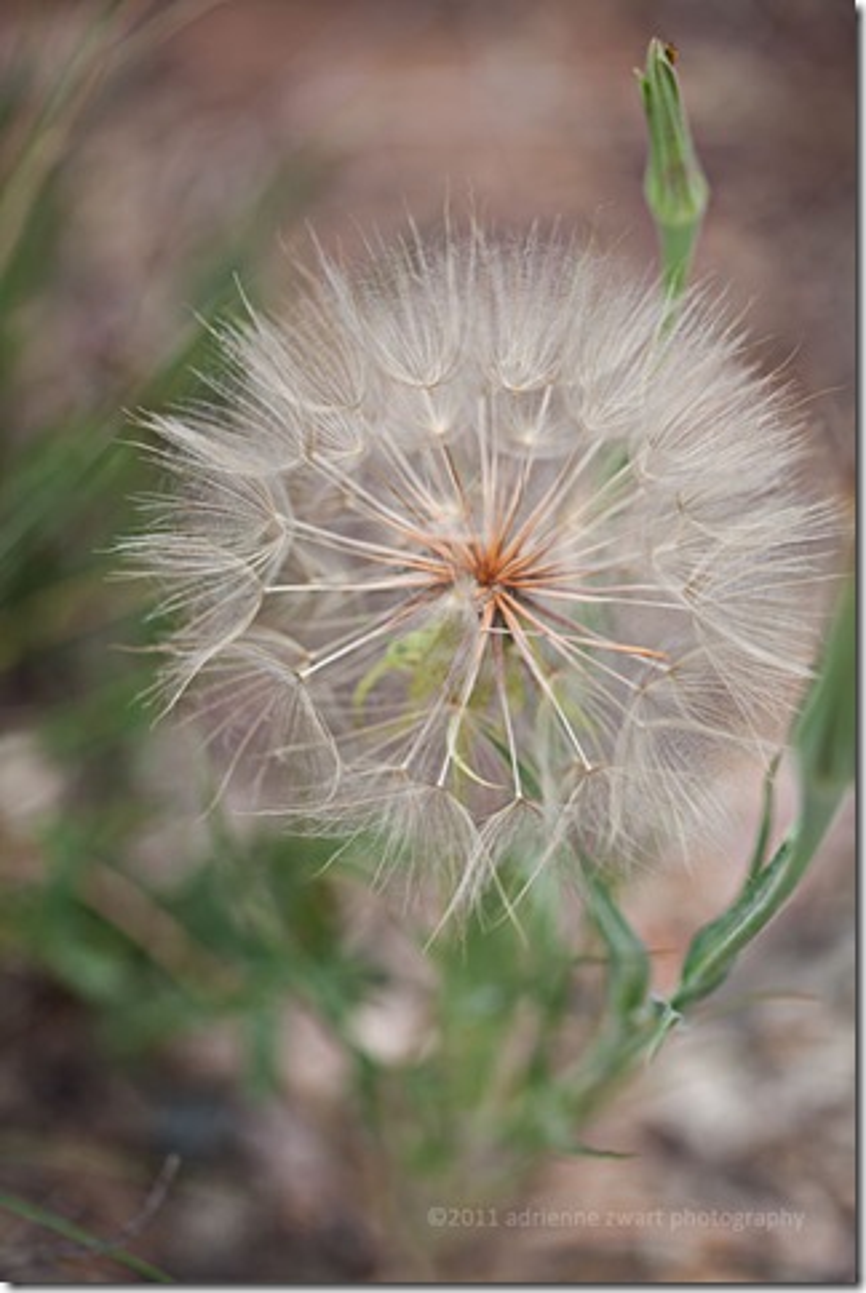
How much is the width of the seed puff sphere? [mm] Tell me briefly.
84 mm wide.
